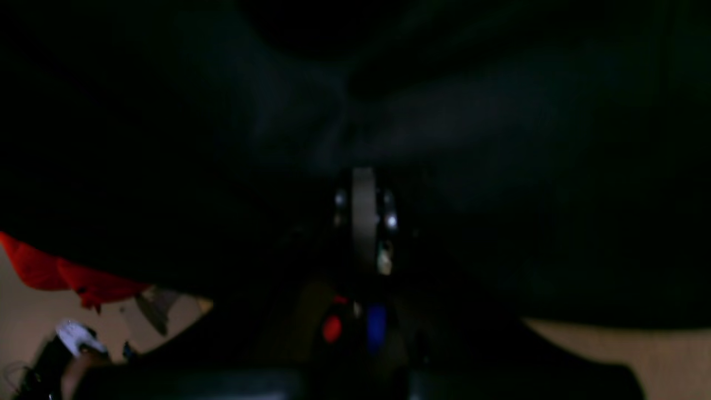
Any idea how far the spot at pixel (631, 73) is from the spot at pixel (576, 238)?
[A] 166mm [B] 116mm [C] 82mm
C
Depth reading at the spot at pixel (655, 104)?
[A] 52mm [B] 11mm [C] 113mm [D] 24mm
C
what depth is the spot at pixel (569, 253) at
[A] 161mm [B] 108mm
A
Tell me the distance from the viewpoint to the spot at pixel (671, 46).
[A] 48mm [B] 105mm [C] 227mm
B
